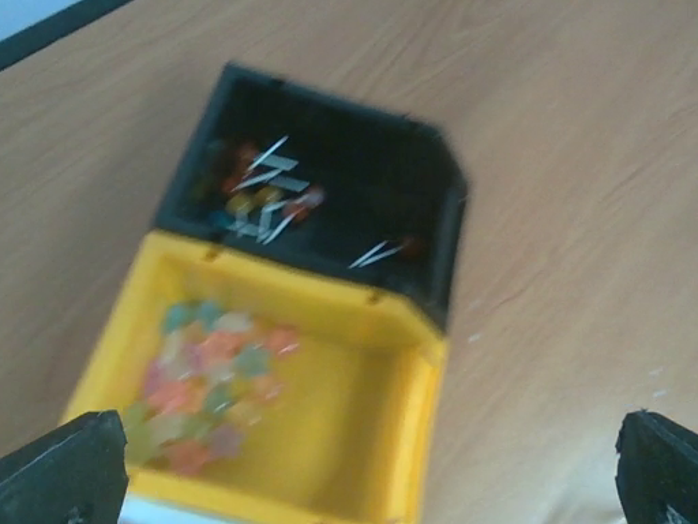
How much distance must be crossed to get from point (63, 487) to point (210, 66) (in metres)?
0.392

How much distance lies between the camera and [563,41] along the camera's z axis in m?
0.498

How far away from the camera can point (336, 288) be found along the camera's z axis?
28.5cm

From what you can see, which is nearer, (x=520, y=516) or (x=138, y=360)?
(x=138, y=360)

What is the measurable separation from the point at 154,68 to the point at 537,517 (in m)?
0.415

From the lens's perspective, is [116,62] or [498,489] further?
[116,62]

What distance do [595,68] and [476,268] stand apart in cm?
25.4

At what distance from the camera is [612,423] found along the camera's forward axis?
1.192ft

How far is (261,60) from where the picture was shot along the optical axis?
428 millimetres

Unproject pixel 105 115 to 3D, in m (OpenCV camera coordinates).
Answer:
(-0.175, -0.106, 0.386)

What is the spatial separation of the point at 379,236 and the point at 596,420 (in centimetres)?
19.7

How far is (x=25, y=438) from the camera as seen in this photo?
11.93 inches

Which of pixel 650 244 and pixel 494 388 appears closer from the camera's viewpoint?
pixel 494 388

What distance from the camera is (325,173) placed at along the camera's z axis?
39.3cm

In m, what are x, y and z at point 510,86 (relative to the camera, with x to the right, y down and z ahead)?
(0.143, -0.155, 0.464)

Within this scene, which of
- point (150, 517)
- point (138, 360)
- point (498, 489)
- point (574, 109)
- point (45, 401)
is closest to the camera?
point (150, 517)

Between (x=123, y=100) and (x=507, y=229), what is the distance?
0.997ft

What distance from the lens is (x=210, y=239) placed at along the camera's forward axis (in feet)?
0.924

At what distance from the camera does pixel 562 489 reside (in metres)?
0.341

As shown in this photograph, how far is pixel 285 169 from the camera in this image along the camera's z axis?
0.384 metres

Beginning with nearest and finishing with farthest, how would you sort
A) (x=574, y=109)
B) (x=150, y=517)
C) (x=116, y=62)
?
(x=150, y=517)
(x=116, y=62)
(x=574, y=109)

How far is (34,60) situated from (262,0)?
18.3cm

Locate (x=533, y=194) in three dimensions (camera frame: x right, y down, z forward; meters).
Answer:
(0.149, -0.055, 0.425)
